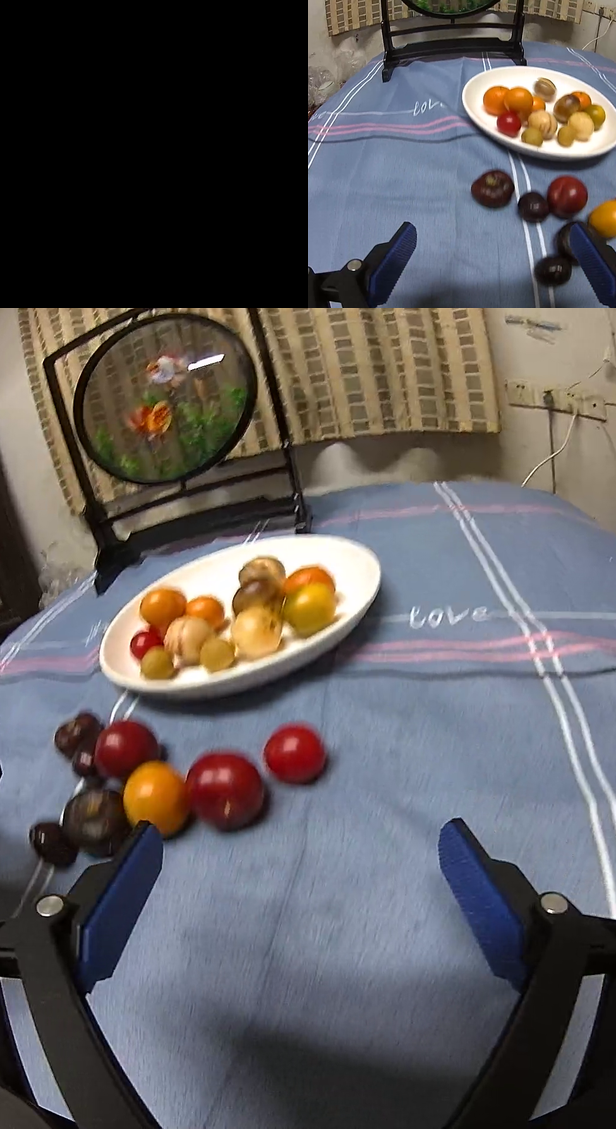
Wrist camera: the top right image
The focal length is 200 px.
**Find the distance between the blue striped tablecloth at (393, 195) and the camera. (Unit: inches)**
8.3

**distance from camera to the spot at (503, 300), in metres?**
0.129

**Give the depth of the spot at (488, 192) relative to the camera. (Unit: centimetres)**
18.9

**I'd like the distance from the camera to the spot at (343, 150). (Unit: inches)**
10.4

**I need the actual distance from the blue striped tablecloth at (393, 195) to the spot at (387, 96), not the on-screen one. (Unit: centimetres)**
23.7

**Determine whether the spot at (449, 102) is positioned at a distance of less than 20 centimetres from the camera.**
no

